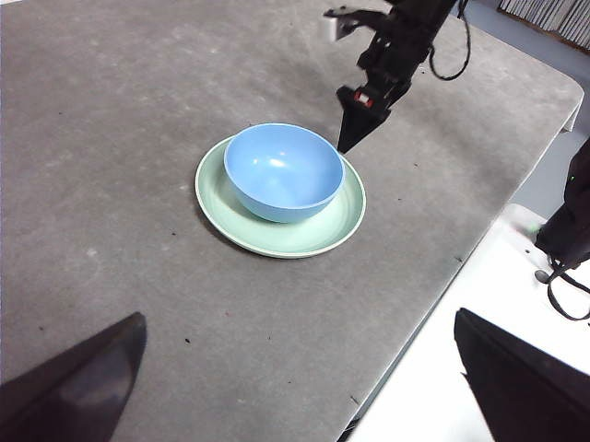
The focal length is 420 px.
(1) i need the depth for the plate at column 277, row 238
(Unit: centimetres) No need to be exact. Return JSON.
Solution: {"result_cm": 46}
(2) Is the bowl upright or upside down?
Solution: The bowl is upright.
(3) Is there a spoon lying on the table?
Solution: No, there is no spoon on the table.
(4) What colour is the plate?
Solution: The plate is pale green.
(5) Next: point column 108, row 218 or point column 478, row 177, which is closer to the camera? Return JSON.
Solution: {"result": "point column 108, row 218"}
